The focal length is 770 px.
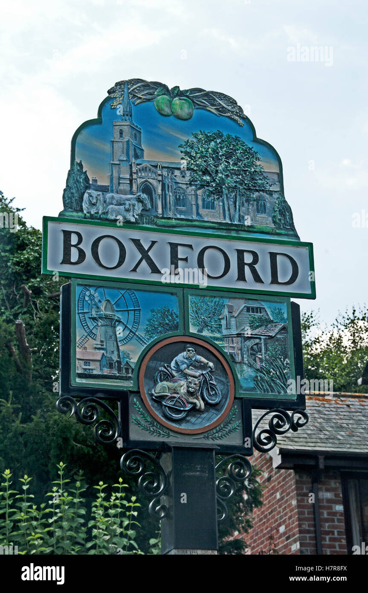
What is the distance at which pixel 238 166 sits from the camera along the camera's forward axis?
8.49 m

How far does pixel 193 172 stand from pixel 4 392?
6410mm

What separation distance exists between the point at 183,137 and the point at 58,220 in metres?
1.71

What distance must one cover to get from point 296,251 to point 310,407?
5185 millimetres

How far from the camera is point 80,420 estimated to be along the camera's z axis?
22.7 feet

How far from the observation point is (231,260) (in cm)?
809

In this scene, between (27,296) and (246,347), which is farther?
(27,296)

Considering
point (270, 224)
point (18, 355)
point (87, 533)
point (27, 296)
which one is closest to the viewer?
point (270, 224)

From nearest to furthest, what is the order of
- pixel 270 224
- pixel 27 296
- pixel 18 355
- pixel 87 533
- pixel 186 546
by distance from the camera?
1. pixel 186 546
2. pixel 270 224
3. pixel 87 533
4. pixel 18 355
5. pixel 27 296

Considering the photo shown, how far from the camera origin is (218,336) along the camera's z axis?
777 centimetres

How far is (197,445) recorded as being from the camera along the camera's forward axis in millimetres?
7273

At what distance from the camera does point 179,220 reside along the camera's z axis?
8.07m

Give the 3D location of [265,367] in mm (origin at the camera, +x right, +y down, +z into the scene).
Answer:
(828, 714, 7781)

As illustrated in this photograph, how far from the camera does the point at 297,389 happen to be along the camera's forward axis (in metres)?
7.79

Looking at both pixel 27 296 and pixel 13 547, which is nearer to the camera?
pixel 13 547

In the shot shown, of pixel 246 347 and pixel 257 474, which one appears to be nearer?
pixel 246 347

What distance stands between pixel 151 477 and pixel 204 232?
259 centimetres

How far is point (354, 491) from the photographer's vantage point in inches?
457

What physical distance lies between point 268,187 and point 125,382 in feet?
9.13

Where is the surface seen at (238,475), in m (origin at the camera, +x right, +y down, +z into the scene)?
(0.52, 1.72, 7.37)

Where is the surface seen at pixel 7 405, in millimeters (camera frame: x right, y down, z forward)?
(-2619, 1627, 11438)

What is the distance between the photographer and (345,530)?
11281 mm

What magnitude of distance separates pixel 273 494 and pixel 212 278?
5.62 metres
